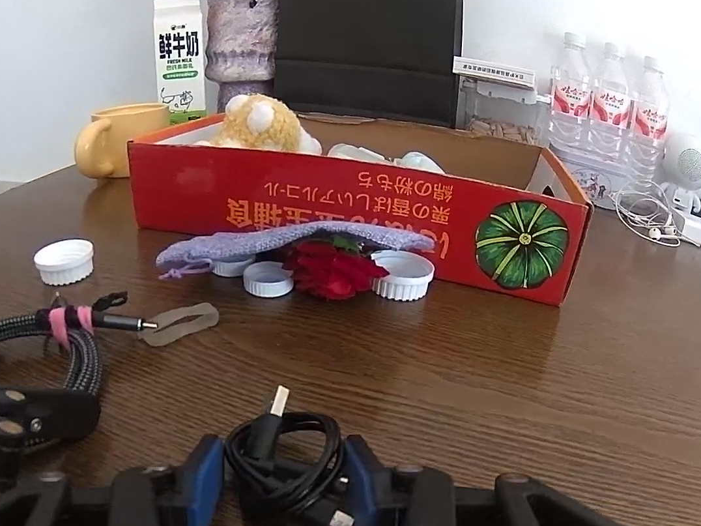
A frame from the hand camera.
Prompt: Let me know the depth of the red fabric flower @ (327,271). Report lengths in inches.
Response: That's 10.1 in.

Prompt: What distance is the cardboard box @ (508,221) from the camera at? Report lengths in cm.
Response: It's about 26.7 cm away.

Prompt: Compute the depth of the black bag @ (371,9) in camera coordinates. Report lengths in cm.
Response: Approximately 53.5 cm.

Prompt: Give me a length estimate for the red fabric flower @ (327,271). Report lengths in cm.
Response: It measures roughly 4.8 cm.

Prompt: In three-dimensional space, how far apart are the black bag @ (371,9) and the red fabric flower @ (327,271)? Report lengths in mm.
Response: The distance is about 494 mm.

